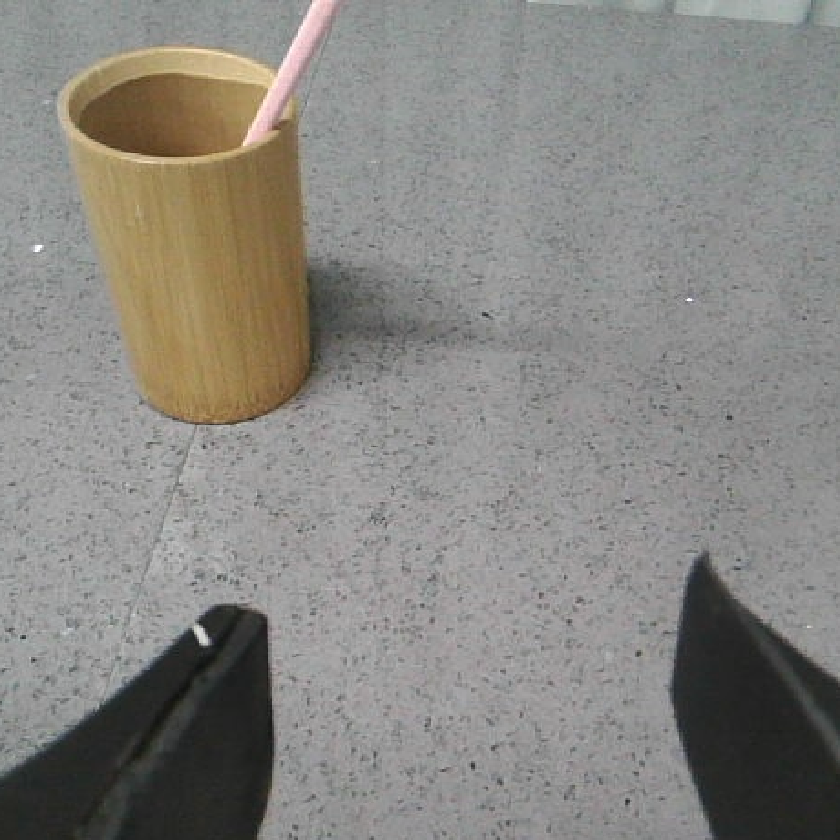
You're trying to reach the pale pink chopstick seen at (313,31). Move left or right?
left
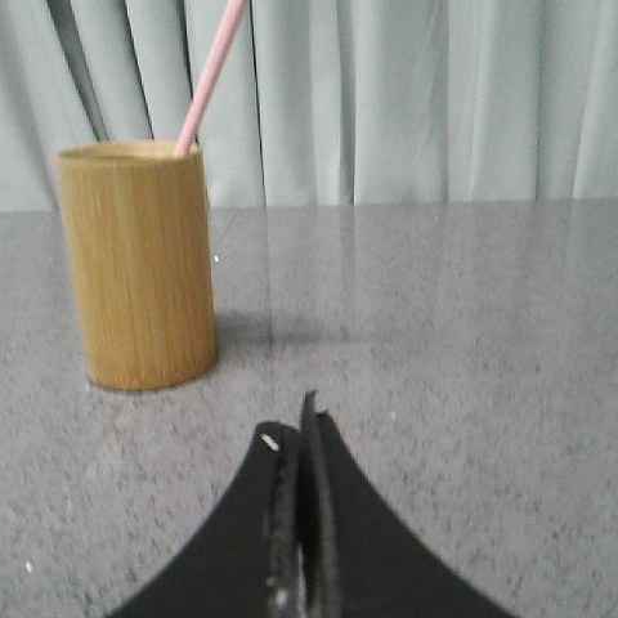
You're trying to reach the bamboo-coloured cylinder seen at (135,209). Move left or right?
left
